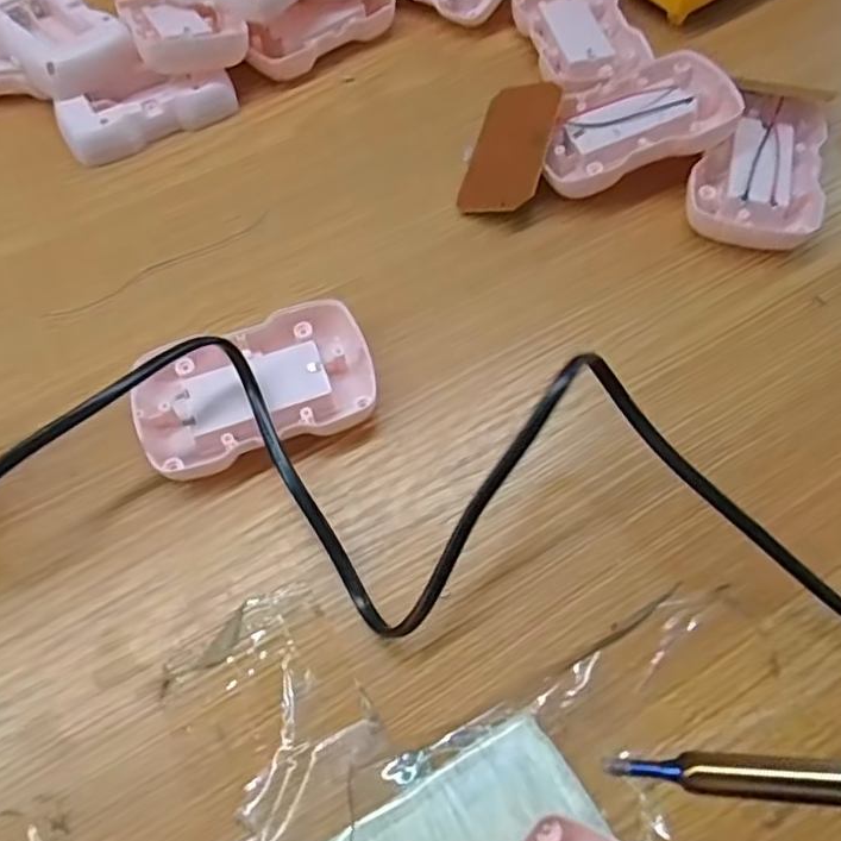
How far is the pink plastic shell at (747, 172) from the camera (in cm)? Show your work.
Opposite edges: (754, 94), (754, 250)
Actual size ≈ 7.2 cm
Size in pixels = 250 − 94 = 156 px
Focal length ≈ 710 px
Depth = focal length × actual size / size in pixels = 710 × 7.2 / 156 = 32.8 cm
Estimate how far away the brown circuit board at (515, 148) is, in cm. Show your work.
Opposite edges: (532, 83), (489, 215)
Actual size ≈ 6.5 cm
Size in pixels = √((532 − 489)² + (215 − 83)²) = 139 px
Depth = focal length × actual size / size in pixels = 710 × 6.5 / 139 = 33.2 cm
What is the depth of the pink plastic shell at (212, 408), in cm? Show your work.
Opposite edges: (135, 432), (371, 352)
Actual size ≈ 9.5 cm
Size in pixels = √((371 − 135)² + (432 − 352)²) = 249 px
Depth = focal length × actual size / size in pixels = 710 × 9.5 / 249 = 27.1 cm
